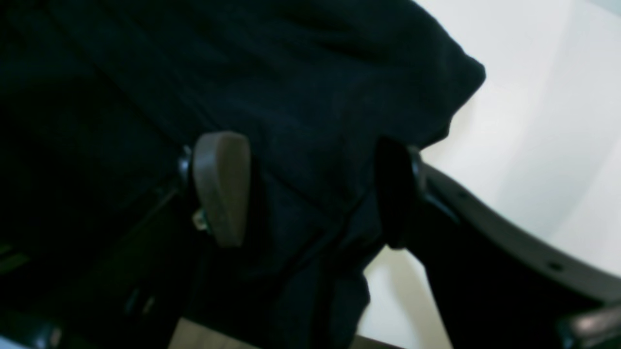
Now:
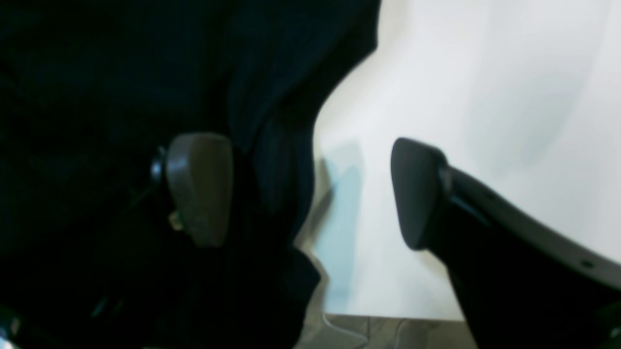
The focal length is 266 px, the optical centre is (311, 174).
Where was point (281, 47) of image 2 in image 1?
[391, 128]
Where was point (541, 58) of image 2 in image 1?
[553, 169]
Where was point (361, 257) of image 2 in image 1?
[398, 296]
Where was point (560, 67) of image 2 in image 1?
[565, 178]
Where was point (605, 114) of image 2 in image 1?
[593, 220]
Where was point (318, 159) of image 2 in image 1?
hidden
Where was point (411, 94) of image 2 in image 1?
[460, 175]
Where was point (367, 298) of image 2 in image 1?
[395, 334]
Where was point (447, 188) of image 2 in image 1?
on the gripper
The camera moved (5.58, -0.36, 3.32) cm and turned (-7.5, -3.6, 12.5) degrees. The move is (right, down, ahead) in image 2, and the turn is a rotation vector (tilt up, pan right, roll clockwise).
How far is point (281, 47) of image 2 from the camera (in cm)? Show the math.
In image 1: (391, 128)
Lens distortion: small
Without the rotation = (391, 128) rotated by (7.5, 3.6, -12.5) degrees = (396, 71)
Parallax in x = 396 − 281 = 115 px
Pixels from centre = 396 − 311 = 85 px
Depth = (focal length × move right − pixels from centre × move ahead) ÷ parallax = (266 × 5.58 − 85 × 3.32) ÷ 115 = (1484.28 − 282.2) ÷ 115 = 1202.08 ÷ 115 = 10.5 cm
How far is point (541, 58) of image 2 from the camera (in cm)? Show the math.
In image 1: (553, 169)
Lens distortion: small
Without the rotation = (553, 169) rotated by (7.5, 3.6, -12.5) degrees = (581, 73)
Parallax in x = 581 − 541 = 40 px
Pixels from centre = 581 − 311 = 270 px
Depth = (focal length × move right − pixels from centre × move ahead) ÷ parallax = (266 × 5.58 − 270 × 3.32) ÷ 40 = (1484.28 − 896.4) ÷ 40 = 587.88 ÷ 40 = 14.7 cm
